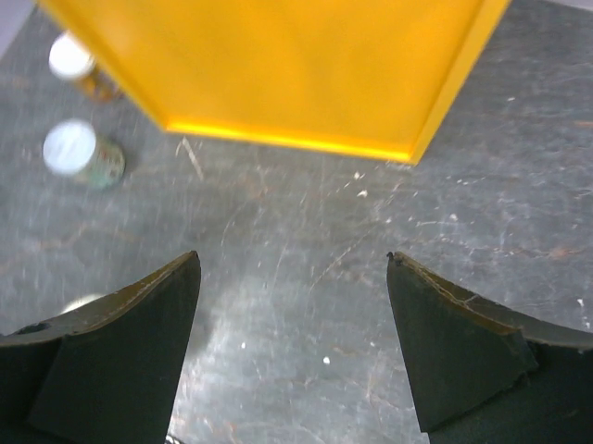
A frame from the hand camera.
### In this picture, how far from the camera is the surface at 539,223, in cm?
42

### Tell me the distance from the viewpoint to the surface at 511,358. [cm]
6

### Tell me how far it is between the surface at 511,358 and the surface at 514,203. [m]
0.43

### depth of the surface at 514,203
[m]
0.43

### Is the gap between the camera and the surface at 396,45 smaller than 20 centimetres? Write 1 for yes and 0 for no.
0

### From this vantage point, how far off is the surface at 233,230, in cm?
46

